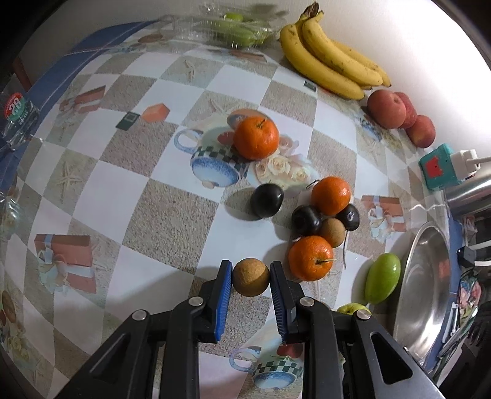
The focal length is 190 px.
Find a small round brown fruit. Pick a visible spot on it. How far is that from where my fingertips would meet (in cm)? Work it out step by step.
Where the fingertips would meet: at (248, 264), depth ~ 13.1 cm
Small round brown fruit: at (251, 281), depth ~ 10.9 cm
Ahead = object depth - fingertip depth = 10.9 - 13.1 = -2.2 cm
Right of the fingertips ~ 0.2 cm
Down from the fingertips ~ 0.5 cm
Straight-line distance = sqrt(ahead**2 + right**2 + down**2) = sqrt((-2.2)**2 + 0.2**2 + 0.5**2) = 2.3 cm
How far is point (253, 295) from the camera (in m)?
0.11
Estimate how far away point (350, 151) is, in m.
0.20
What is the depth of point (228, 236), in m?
0.15
